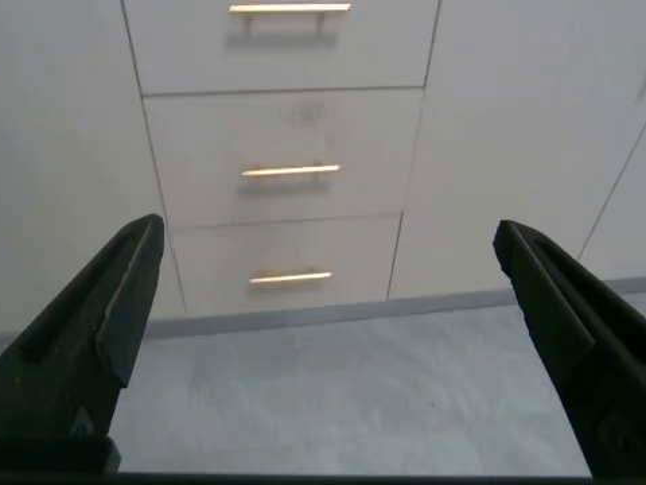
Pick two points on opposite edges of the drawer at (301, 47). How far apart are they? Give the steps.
Physical span ~ 37.3 cm
Opposite edges: (133, 47), (429, 47)
Span in the image = 429 - 133 = 296 px
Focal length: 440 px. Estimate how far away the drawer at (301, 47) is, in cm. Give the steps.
Depth = focal length * physical span / span in the image = 440 * 37.3 / 296 = 55.4 cm
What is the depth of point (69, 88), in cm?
54.0
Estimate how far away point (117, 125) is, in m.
0.577
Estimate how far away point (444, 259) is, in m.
0.826
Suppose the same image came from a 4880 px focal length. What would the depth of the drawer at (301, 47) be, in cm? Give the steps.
Depth = focal length * physical span / span in the image = 4880 * 37.3 / 296 = 614.9 cm
